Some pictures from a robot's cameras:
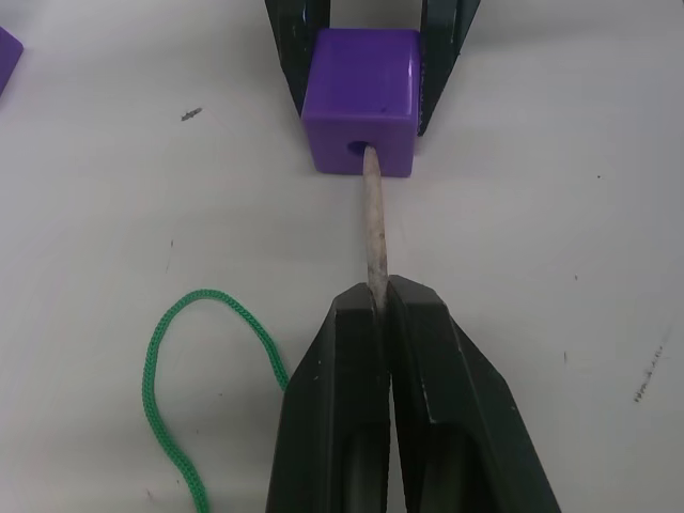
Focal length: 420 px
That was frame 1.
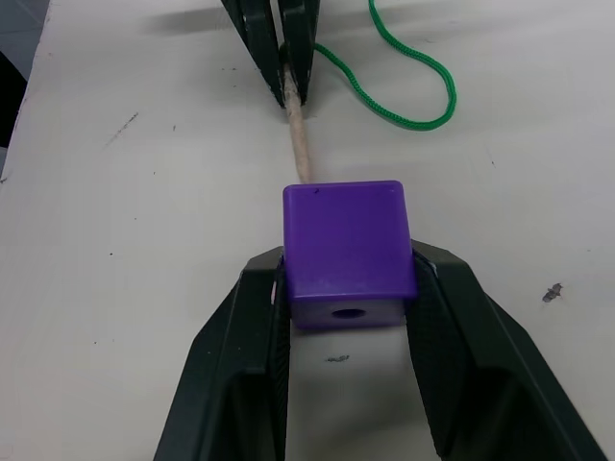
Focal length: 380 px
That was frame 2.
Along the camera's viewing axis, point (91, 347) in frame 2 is 3.9 inches out.
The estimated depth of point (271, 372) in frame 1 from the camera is 4.4 inches.
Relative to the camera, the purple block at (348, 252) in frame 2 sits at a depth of 3.2 inches.
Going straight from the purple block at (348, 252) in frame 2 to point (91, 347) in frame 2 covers 2.9 inches.
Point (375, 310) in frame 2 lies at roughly 3.3 inches from the camera.
